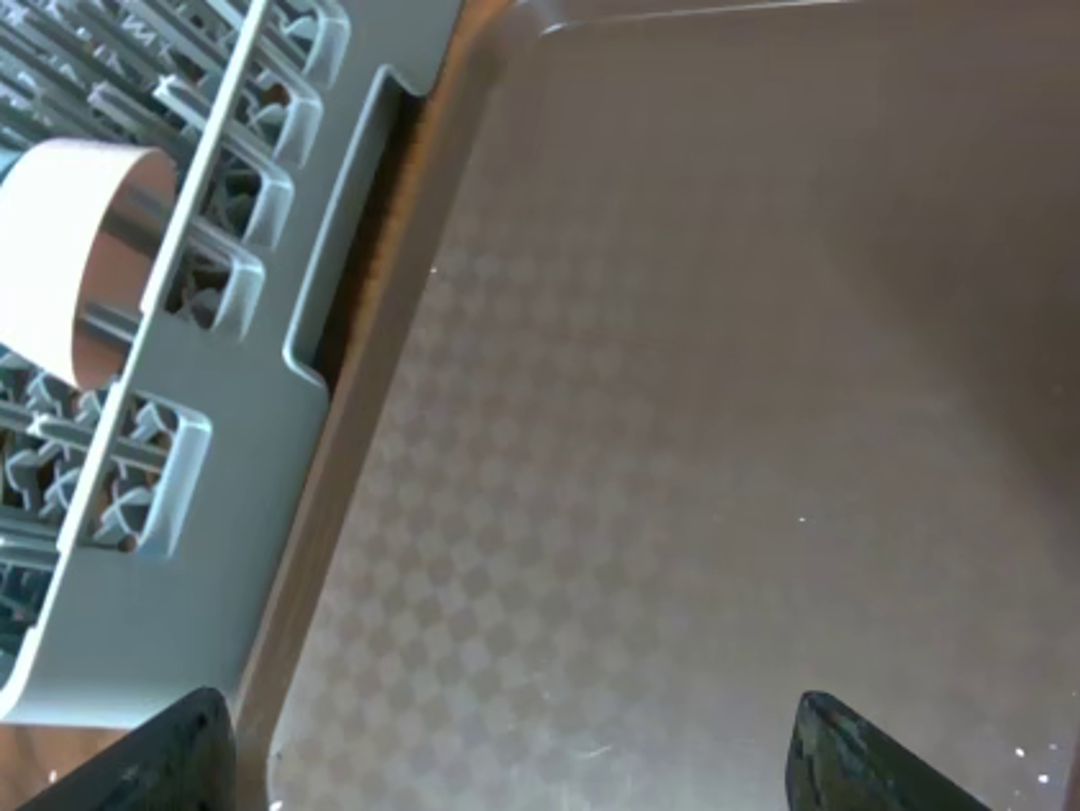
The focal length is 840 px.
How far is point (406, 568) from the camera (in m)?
0.35
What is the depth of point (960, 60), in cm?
28.7
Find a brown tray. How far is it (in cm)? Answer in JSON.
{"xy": [773, 432], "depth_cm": 28.7}
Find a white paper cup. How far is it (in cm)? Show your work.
Pixel: (60, 265)
Endpoints: (36, 361), (97, 144)
Size in the image = √((97 − 36)² + (361 − 144)²) = 225 px
Real size ≈ 9.8 cm
Depth = focal length × real size ÷ size in the image = 840 × 9.8 ÷ 225 = 36.6 cm
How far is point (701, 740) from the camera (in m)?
0.27
